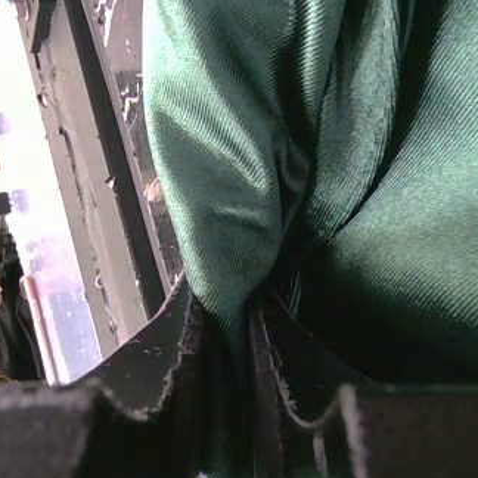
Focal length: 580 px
left or right for the green cloth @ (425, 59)
=> right
How far is the green cloth from me, looking through this camera? Measure in centimeters. Digits only.
=> 9
